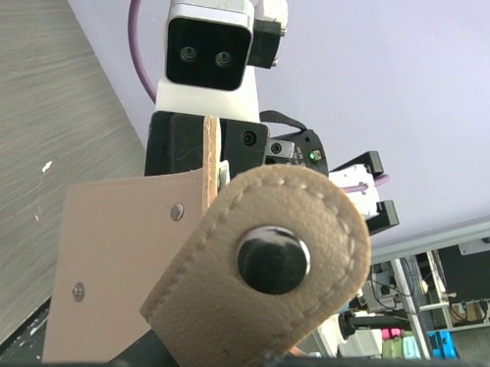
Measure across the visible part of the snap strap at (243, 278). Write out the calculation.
Real size: about 3.9 cm
Opposite edges: (165, 344), (345, 195)
Size in pixels = sqrt((345 - 165)^2 + (344 - 195)^2) = 234 px
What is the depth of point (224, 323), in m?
0.070
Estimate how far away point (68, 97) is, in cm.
71.9
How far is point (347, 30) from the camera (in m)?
0.713
